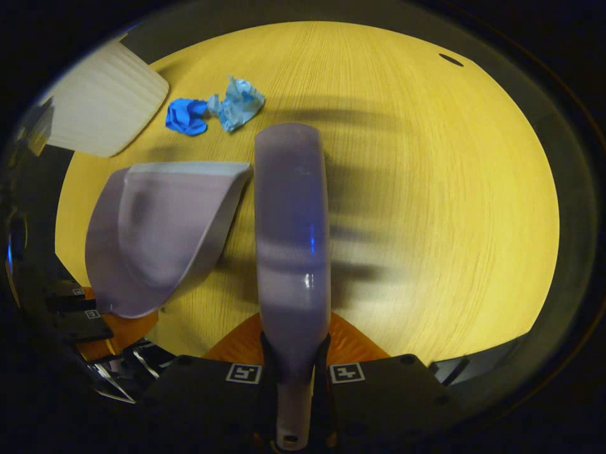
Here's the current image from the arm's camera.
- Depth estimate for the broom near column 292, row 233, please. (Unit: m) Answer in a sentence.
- The broom near column 292, row 233 lies at roughly 0.088 m from the camera.
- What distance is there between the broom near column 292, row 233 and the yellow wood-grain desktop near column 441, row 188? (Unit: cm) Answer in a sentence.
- The distance separating the broom near column 292, row 233 and the yellow wood-grain desktop near column 441, row 188 is roughly 14.5 cm.
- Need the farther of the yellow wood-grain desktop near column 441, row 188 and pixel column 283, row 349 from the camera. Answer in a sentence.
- Seen from the camera, of the yellow wood-grain desktop near column 441, row 188 and pixel column 283, row 349 the further one is the yellow wood-grain desktop near column 441, row 188.
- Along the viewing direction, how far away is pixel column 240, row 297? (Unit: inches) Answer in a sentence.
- The range from the camera to pixel column 240, row 297 is 6.4 in.
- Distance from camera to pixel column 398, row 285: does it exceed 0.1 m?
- yes
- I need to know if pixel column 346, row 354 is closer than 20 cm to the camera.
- yes
